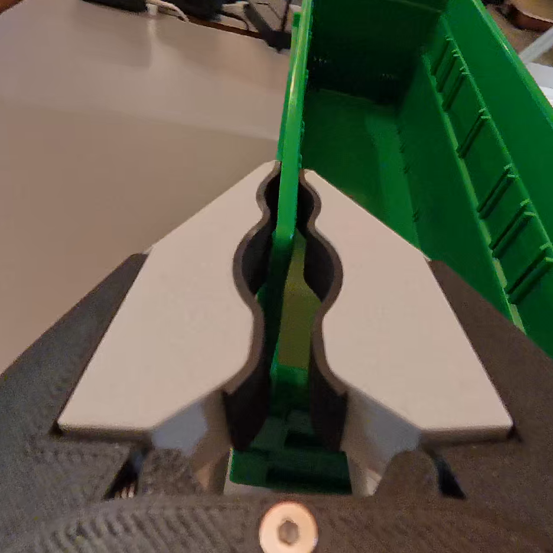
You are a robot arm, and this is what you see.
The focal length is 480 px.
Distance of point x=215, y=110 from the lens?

Roughly 16in.

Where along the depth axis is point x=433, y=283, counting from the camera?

Roughly 3in.

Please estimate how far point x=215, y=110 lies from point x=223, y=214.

Roughly 13in.

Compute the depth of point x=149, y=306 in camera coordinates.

Roughly 3in.

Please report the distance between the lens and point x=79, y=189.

Roughly 12in.

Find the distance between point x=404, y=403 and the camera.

Roughly 3in.

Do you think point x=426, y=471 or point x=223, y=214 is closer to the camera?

Point x=426, y=471.

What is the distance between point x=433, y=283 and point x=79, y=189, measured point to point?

Roughly 11in.

